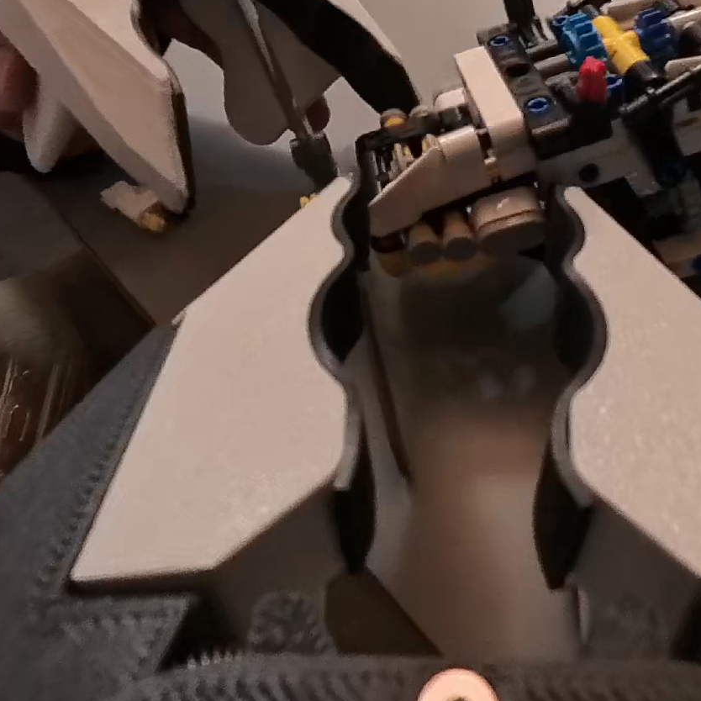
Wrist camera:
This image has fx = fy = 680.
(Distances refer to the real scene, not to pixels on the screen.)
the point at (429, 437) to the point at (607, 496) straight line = 3.6 inches
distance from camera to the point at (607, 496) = 2.7 inches
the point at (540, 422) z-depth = 6.1 inches
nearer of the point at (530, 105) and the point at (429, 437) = the point at (530, 105)
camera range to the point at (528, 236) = 5.5 inches
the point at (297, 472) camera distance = 3.0 inches
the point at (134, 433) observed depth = 3.3 inches
